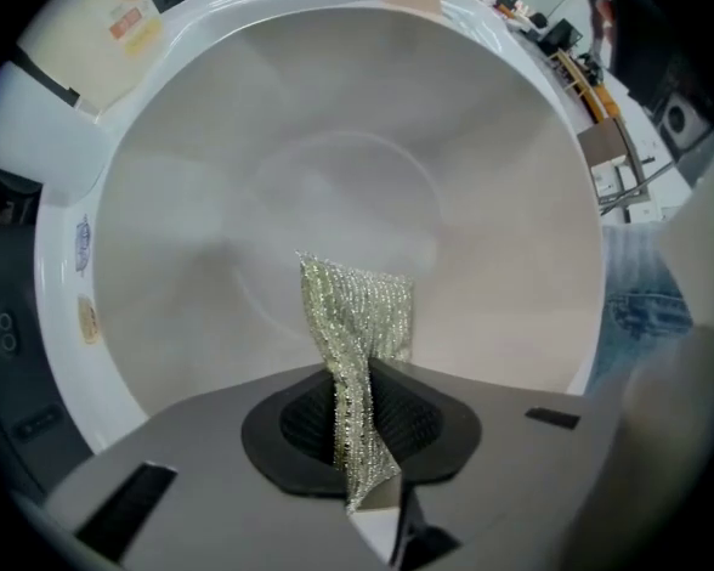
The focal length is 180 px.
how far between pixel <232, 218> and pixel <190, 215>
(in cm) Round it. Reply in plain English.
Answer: Close to 4 cm.
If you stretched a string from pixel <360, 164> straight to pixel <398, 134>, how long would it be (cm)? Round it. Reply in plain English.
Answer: Around 5 cm.
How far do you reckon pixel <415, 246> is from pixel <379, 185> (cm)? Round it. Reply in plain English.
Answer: Somewhere around 6 cm.
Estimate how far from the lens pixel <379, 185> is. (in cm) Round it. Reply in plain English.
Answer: I'd estimate 14 cm.
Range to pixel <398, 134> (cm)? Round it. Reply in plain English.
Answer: About 13 cm.
